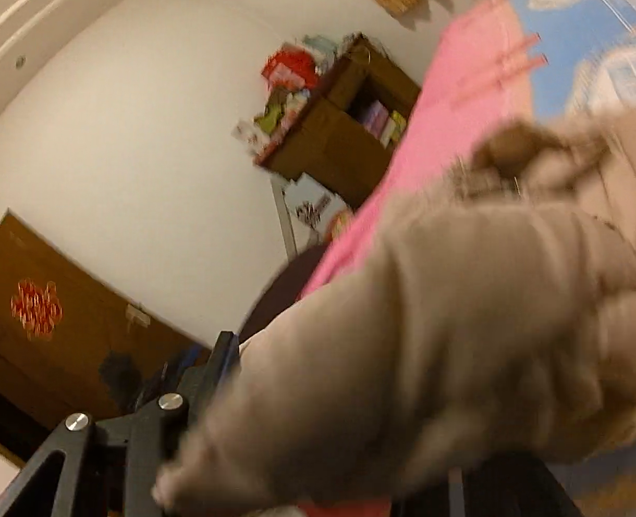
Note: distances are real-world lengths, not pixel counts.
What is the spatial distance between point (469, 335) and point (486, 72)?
30.17 inches

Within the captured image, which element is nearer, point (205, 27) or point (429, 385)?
point (429, 385)

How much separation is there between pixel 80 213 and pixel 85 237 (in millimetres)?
152

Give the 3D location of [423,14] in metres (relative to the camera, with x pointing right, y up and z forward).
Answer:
(0.738, 1.577, 1.566)

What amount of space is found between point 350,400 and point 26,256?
77.95 inches

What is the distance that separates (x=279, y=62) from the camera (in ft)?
6.25

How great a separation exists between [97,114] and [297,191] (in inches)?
56.83

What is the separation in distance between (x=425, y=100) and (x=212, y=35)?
205.5cm

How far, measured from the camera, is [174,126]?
5.868 feet

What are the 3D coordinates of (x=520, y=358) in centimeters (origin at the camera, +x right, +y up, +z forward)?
(5.2, -2.5, 6.7)

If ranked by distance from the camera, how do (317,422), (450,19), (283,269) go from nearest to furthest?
(317,422) → (283,269) → (450,19)

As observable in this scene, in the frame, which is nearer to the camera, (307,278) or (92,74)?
(307,278)

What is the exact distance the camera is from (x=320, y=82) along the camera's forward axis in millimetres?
1787

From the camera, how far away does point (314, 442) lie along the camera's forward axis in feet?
0.21

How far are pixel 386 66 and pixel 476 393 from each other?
7.811 ft

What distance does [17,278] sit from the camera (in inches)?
46.83

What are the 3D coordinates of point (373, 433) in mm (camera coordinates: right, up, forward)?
(14, -41, 67)

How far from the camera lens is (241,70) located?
2.03m

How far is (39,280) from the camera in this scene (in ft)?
4.12

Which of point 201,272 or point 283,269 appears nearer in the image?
point 283,269

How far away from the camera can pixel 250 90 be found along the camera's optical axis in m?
2.05

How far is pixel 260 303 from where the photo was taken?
3.182 feet

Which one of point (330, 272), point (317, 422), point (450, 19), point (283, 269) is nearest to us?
point (317, 422)
